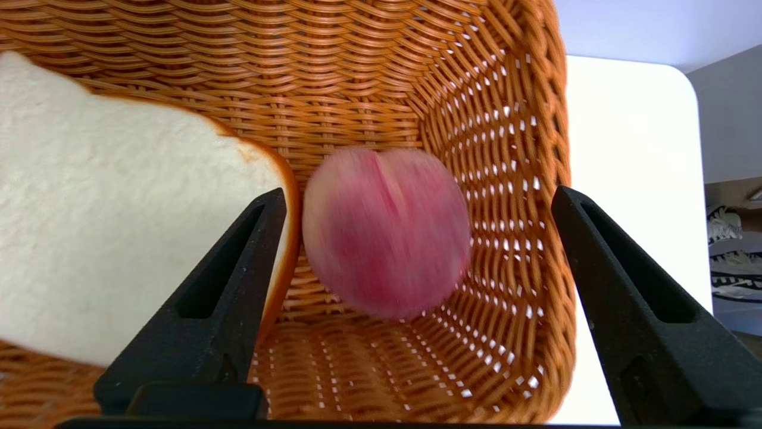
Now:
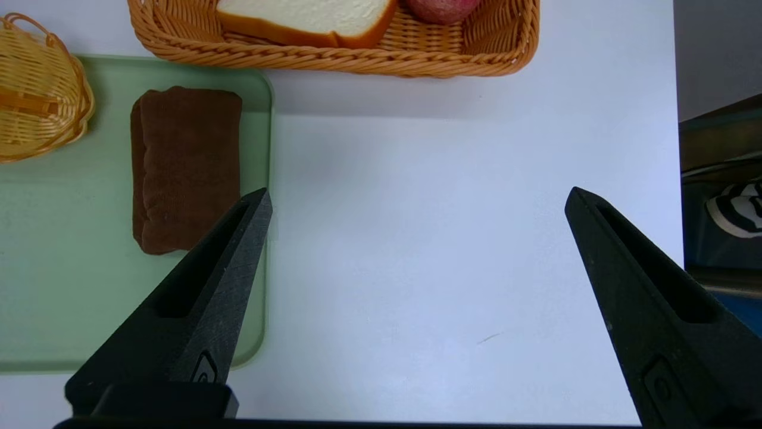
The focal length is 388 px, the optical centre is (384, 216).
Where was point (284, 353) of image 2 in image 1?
out of view
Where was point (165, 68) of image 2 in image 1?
out of view
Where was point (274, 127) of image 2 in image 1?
out of view
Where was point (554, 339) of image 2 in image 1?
out of view
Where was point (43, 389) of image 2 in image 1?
out of view
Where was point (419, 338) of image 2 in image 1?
out of view
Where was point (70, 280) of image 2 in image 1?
out of view
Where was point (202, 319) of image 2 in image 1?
on the gripper
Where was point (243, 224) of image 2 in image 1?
on the gripper
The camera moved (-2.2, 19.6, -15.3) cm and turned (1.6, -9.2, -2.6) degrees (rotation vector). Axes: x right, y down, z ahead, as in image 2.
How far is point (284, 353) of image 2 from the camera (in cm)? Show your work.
In image 1: out of view, so can't triangulate
Estimated depth ≈ 34.0 cm
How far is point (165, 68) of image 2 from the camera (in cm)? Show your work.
In image 1: out of view, so can't triangulate
Estimated depth ≈ 34.7 cm
